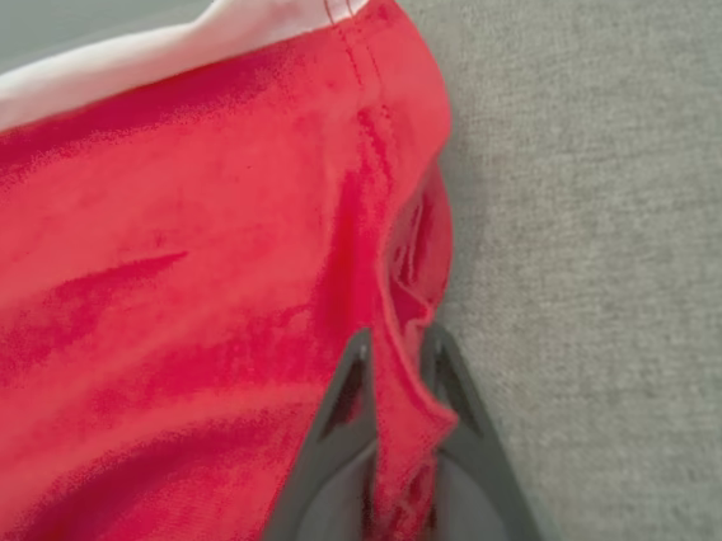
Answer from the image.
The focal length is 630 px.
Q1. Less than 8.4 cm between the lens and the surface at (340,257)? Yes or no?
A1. no

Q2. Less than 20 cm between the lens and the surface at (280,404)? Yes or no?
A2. yes

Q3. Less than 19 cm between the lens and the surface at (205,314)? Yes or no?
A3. yes

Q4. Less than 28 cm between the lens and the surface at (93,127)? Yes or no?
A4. yes

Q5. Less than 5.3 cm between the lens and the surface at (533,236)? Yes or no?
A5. no

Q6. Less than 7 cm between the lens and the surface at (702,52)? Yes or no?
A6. no

